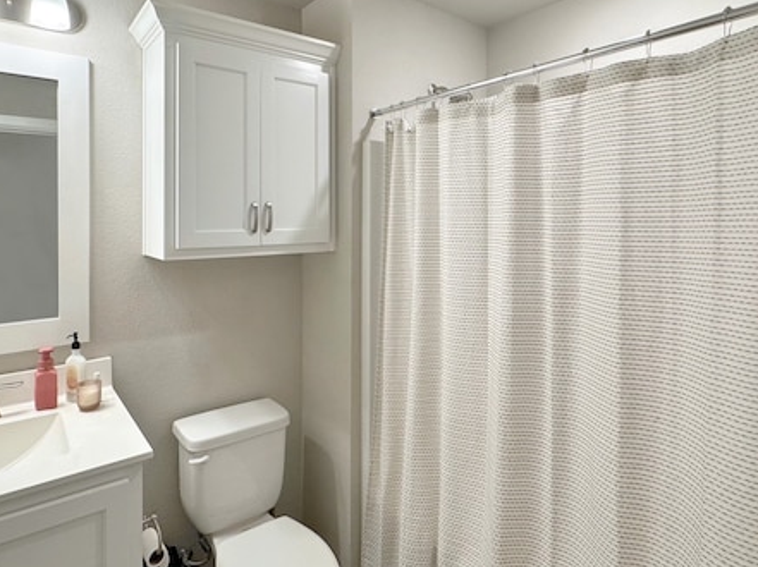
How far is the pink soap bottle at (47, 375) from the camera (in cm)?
155.4
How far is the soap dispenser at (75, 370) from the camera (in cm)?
161.4
